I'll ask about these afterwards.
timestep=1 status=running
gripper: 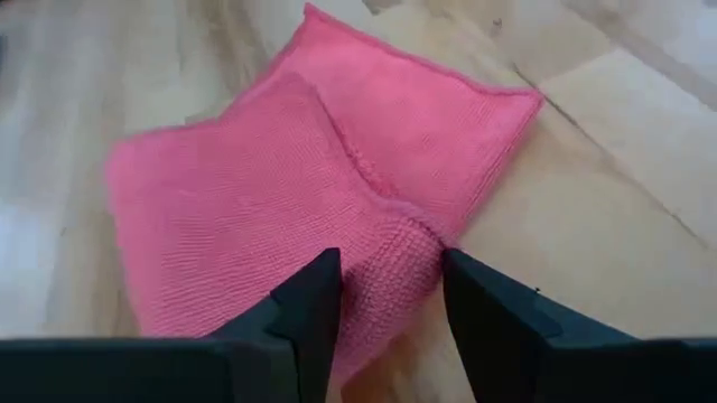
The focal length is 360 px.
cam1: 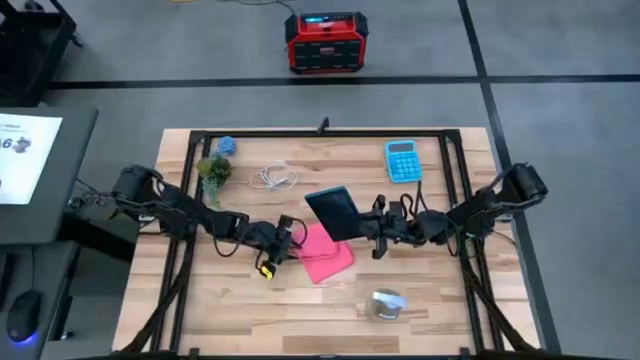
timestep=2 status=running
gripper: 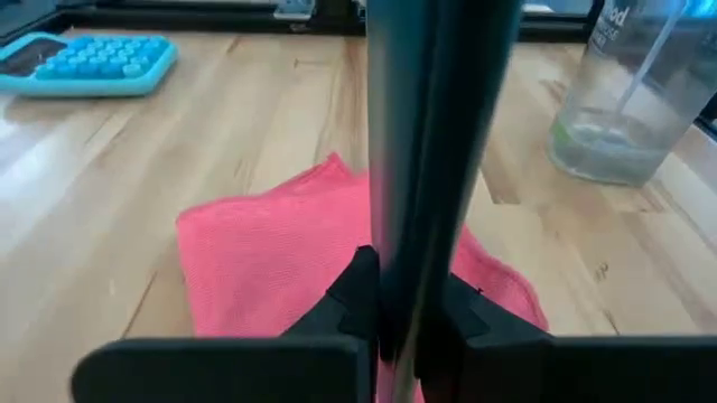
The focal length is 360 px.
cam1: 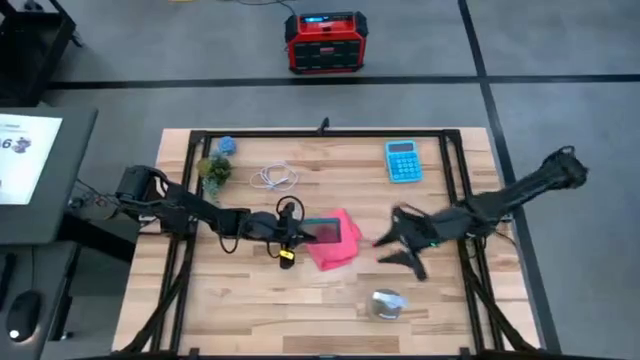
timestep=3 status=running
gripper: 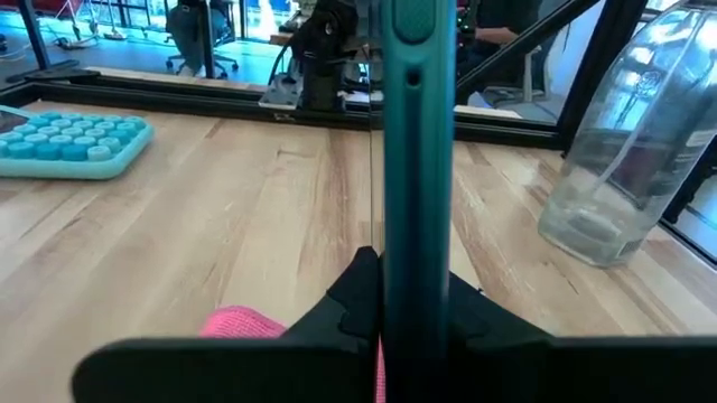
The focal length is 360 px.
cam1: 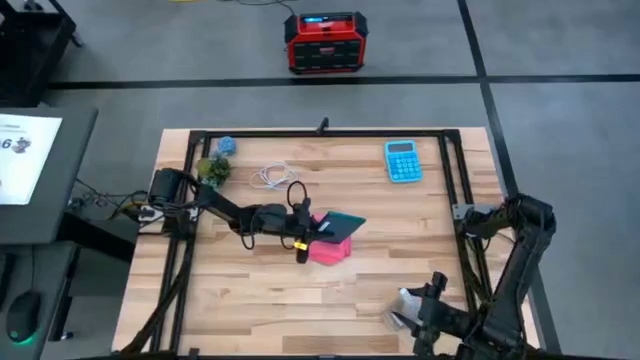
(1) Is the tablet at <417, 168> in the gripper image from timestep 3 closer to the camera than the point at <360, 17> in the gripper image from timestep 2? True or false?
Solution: True.
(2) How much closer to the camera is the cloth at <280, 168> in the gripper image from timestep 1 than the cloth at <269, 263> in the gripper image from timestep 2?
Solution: 0.044 meters.
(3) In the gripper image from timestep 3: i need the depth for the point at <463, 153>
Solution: ~0.477 meters.
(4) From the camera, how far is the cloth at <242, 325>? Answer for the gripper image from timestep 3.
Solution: ~0.188 meters.
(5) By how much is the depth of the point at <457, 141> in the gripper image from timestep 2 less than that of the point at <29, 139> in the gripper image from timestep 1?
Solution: 0.206 meters.
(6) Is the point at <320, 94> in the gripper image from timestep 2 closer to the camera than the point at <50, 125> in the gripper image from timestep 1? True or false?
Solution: False.
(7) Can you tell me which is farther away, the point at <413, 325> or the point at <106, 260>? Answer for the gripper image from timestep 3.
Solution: The point at <106, 260>.
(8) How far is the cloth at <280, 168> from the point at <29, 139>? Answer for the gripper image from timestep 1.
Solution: ~0.222 meters.
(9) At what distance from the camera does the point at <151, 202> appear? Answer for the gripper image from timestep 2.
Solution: ~0.255 meters.
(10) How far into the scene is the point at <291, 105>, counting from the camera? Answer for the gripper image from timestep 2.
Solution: ~0.359 meters.
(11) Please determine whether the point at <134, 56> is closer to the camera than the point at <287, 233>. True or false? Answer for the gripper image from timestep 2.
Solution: False.
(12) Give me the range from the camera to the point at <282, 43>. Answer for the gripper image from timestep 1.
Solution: ~0.247 meters.
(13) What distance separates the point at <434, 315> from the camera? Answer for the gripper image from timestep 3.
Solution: ~0.064 meters.
